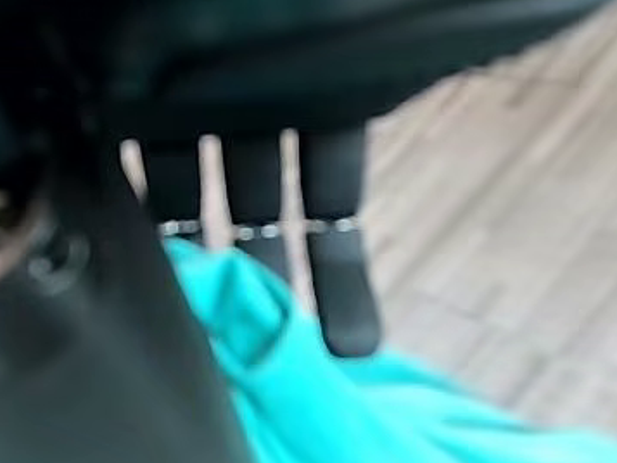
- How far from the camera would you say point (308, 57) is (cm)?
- The depth is 5.7 centimeters.
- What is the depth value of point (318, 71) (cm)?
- About 6.0 centimeters from the camera.
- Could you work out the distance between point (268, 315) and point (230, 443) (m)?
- Just about 0.055 meters.
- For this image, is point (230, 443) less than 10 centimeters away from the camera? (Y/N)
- Y
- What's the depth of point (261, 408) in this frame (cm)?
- 12.6 centimeters from the camera.
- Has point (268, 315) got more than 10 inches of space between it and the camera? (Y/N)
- N
